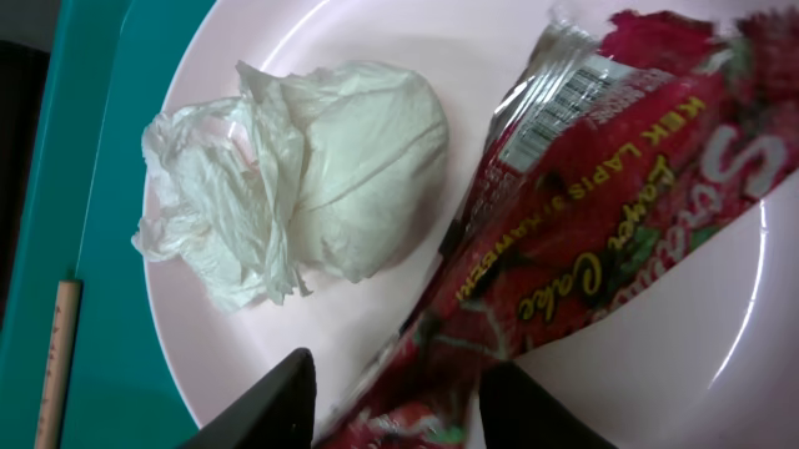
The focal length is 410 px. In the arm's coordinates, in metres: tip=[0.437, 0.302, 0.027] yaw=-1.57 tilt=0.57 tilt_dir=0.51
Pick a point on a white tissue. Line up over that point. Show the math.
White tissue: pixel (301, 193)
Spot straight below the gripper: (395, 371)
Gap right in the image ≈ -0.025 m
Gap up in the image ≈ 0.043 m
Image right, in the arm's axes = (cos(yaw), sin(yaw)) = (cos(-1.57), sin(-1.57)) = (0.001, -1.000)
Image up, in the arm's axes = (-sin(yaw), cos(yaw)) = (1.000, 0.001)
Move = gap right × image right + gap up × image up = -0.025 × (0.001, -1.000) + 0.043 × (1.000, 0.001) = (0.043, 0.025) m
New position = tip + move = (0.437, 0.302) + (0.043, 0.025) = (0.480, 0.327) m
Length of the move = √(0.043² + 0.025²) = 0.050 m
Lined up to begin with (within 0.02 m)? 0.050 ≥ 0.02, so no
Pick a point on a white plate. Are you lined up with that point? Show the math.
White plate: pixel (672, 379)
Spot straight below the gripper: (395, 371)
Gap right in the image ≈ 0.061 m
Gap up in the image ≈ -0.001 m
Image right, in the arm's axes = (cos(yaw), sin(yaw)) = (cos(-1.57), sin(-1.57)) = (0.001, -1.000)
Image up, in the arm's axes = (-sin(yaw), cos(yaw)) = (1.000, 0.001)
Move = gap right × image right + gap up × image up = 0.061 × (0.001, -1.000) + (-0.001) × (1.000, 0.001) = (-0.001, -0.061) m
New position = tip + move = (0.437, 0.302) + (-0.001, -0.061) = (0.436, 0.241) m
Length of the move = √((-0.001)² + (-0.061)²) = 0.061 m
Lined up (within 0.02 m)? 0.061 ≥ 0.02, so no
